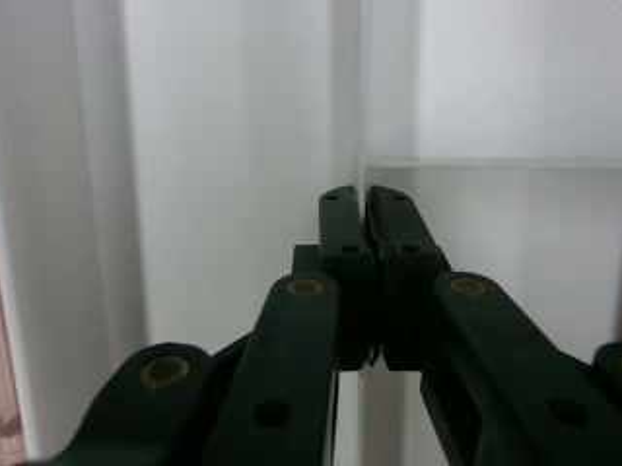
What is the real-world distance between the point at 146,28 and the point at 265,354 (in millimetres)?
168

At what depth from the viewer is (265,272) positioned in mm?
187

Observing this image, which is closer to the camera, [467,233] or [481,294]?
[481,294]

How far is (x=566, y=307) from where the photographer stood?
174mm

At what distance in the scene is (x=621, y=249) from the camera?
0.17 meters

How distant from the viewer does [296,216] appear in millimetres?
182

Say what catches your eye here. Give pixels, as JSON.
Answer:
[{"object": "white divider", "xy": [364, 117]}]

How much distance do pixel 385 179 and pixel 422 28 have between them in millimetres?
62

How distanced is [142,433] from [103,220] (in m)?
0.15

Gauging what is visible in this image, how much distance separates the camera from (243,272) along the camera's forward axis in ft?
0.62

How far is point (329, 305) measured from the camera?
0.07 metres

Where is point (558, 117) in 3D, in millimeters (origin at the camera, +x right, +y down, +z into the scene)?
(101, -47, 165)

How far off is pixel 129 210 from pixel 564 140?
0.19m

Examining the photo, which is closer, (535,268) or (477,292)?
(477,292)

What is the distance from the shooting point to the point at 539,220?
17.1 centimetres

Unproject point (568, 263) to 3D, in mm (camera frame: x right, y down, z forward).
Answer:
(109, 13, 172)

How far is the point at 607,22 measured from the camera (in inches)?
6.15
